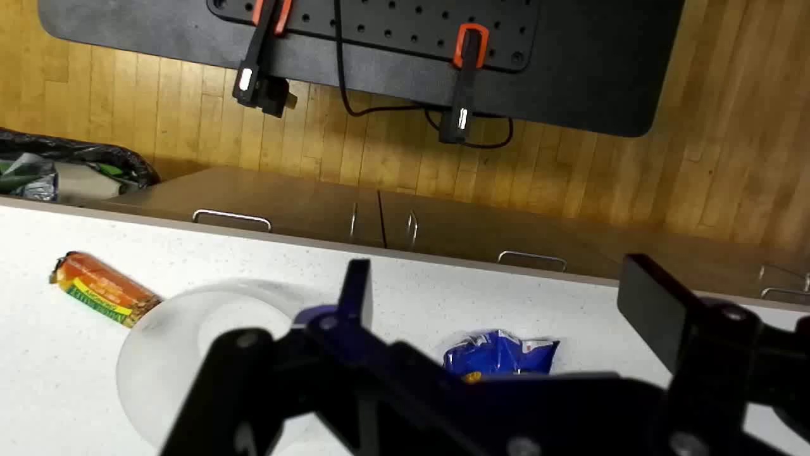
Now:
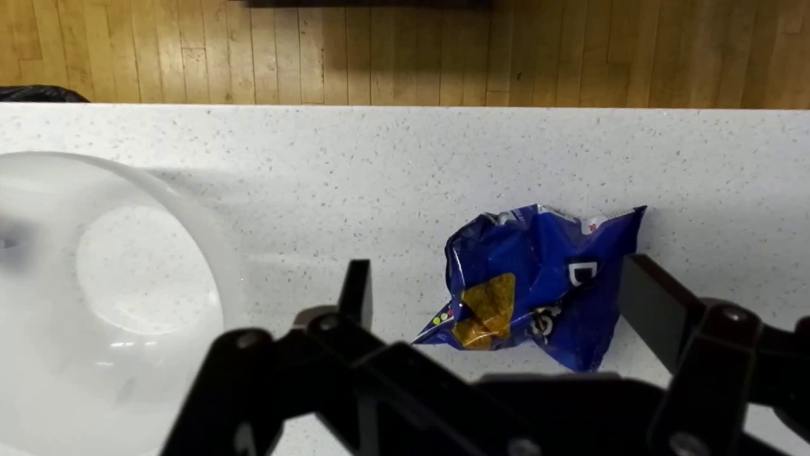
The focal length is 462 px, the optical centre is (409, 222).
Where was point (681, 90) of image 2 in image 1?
[609, 190]
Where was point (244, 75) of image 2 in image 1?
[254, 125]
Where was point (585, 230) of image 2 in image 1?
[524, 349]
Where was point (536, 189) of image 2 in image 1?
[499, 318]
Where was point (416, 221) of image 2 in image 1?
[424, 330]
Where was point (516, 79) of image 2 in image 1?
[483, 163]
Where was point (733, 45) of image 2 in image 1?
[651, 162]
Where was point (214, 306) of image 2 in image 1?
hidden
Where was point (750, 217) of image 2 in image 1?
[618, 348]
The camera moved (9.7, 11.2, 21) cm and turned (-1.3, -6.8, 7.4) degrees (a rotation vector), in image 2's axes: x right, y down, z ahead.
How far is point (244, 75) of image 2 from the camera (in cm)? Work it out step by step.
Same point in image 1: (254, 125)
Lens distortion: small
With the camera's turn undone = (254, 125) rotated by (1.3, 6.8, -7.4) degrees = (301, 134)
Disparity in y = 134 - 75 = 59 px
Pixels from centre = 134 - 222 = -88 px
Depth = (focal length * move down - pixels from centre * move ahead) / disparity = (462 * 11.2 - (-88) * 21) / 59 = (5174.4 - (-1848)) / 59 = 7022.4 / 59 = 119.0 cm
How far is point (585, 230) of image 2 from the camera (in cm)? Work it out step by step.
Same point in image 1: (524, 349)
Lens distortion: small
With the camera's turn undone = (524, 349) rotated by (1.3, 6.8, -7.4) degrees = (599, 323)
Disparity in y = 323 - 230 = 93 px
Pixels from centre = 323 - 222 = 101 px
Depth = (focal length * move down - pixels from centre * move ahead) / disparity = (462 * 11.2 - 101 * 21) / 93 = (5174.4 - 2121) / 93 = 3053.4 / 93 = 32.8 cm
